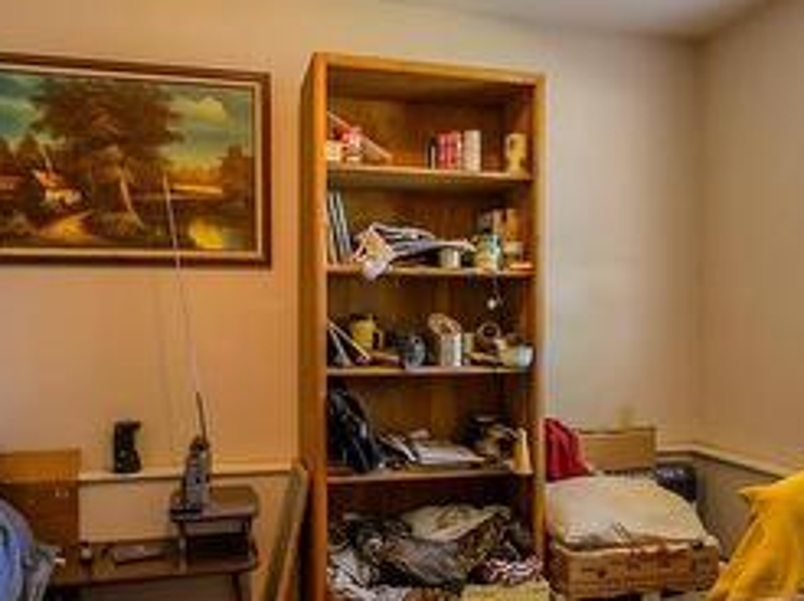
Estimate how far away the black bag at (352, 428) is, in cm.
260.0
